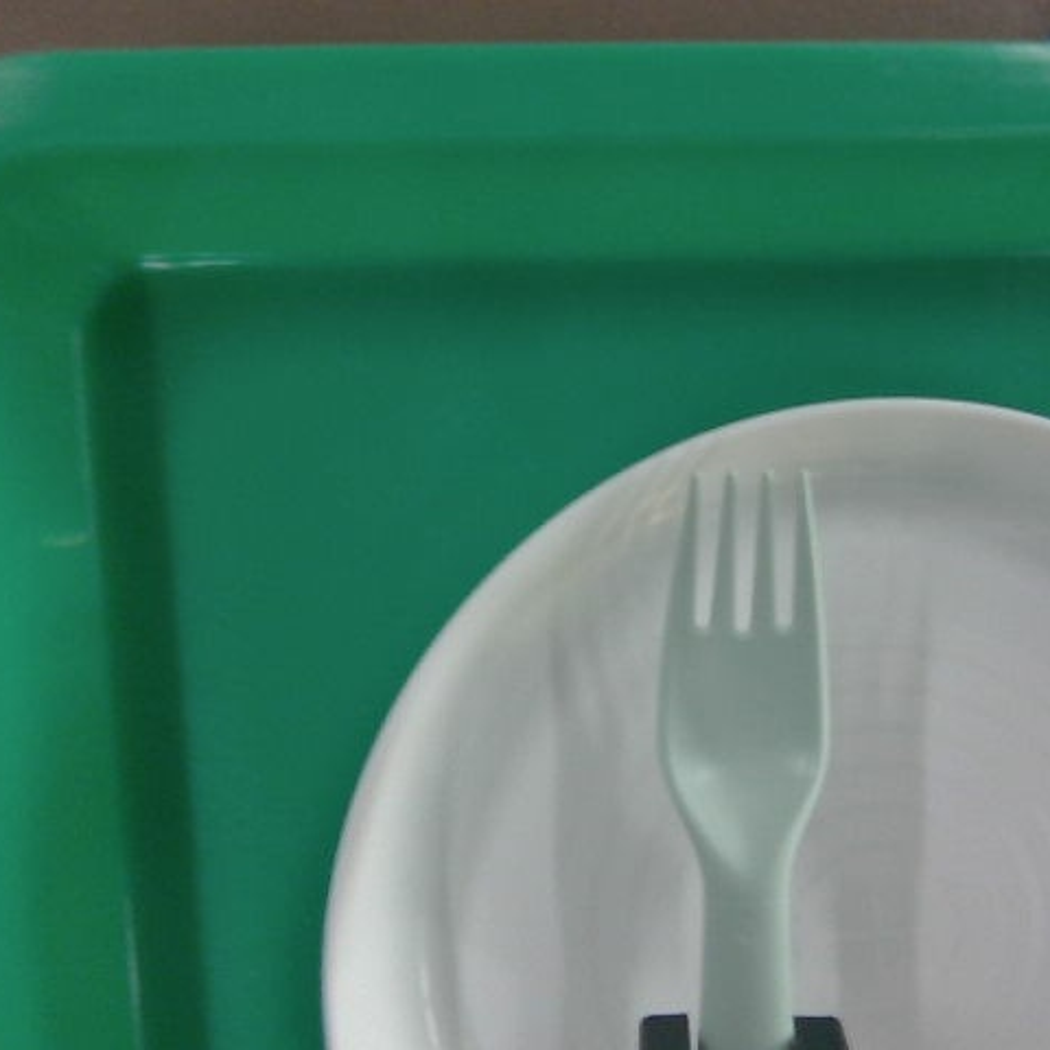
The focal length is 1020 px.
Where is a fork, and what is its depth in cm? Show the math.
Location: (744, 698)
Edges: (661, 762), (825, 762)
Apparent span = 825 - 661 = 164 px
Actual span ≈ 2.6 cm
Distance from the camera = focal length · actual span / apparent span = 1020 · 2.6 / 164 = 16.2 cm
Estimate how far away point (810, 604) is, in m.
0.17
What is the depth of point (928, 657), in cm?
17.5
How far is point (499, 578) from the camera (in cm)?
15.9
